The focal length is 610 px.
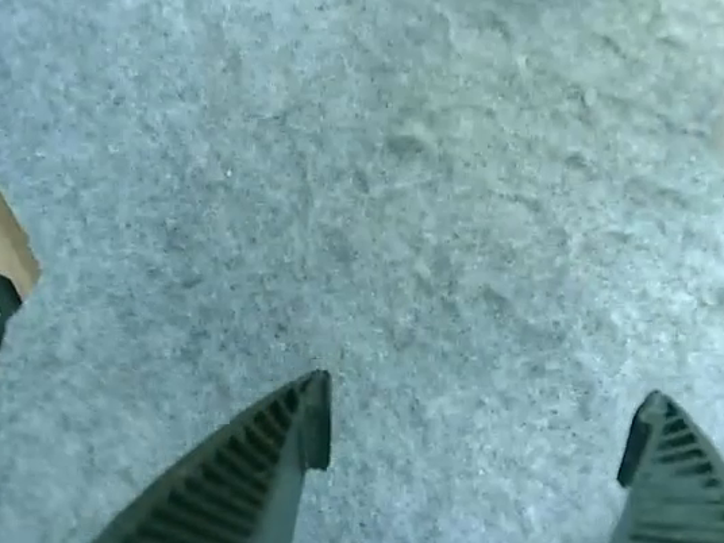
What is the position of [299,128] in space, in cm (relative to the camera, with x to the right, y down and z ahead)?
(-1.9, -4.4, 18.7)

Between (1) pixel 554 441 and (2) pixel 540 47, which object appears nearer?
(1) pixel 554 441

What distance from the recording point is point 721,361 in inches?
6.70

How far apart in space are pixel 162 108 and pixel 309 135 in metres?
0.045

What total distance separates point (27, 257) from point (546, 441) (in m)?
0.152

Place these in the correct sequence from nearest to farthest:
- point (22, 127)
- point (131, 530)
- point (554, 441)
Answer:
1. point (131, 530)
2. point (554, 441)
3. point (22, 127)

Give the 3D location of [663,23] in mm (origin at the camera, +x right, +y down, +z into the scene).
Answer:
(102, -84, 205)

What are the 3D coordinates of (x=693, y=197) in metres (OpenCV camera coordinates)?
(0.101, -0.023, 0.185)

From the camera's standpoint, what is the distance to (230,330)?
0.168 m

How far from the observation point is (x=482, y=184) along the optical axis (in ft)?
0.602

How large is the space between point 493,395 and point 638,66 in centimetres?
11.9

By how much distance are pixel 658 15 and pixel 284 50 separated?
127mm

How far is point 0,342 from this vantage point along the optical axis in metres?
0.165

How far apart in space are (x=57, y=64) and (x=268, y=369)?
116 millimetres

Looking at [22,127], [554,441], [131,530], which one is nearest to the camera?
[131,530]

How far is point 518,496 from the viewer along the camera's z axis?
15.8 centimetres

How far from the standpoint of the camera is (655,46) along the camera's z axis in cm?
20.1

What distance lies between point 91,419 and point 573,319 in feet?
0.438

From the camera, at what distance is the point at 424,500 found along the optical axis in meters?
0.157

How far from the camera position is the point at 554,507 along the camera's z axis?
0.518 ft

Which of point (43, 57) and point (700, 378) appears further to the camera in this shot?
point (43, 57)

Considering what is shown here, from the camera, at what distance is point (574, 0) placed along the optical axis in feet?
0.676
